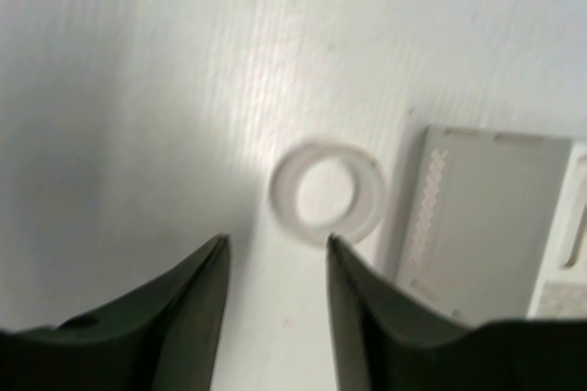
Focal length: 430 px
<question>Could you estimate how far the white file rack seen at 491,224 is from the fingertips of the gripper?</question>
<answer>92mm.</answer>
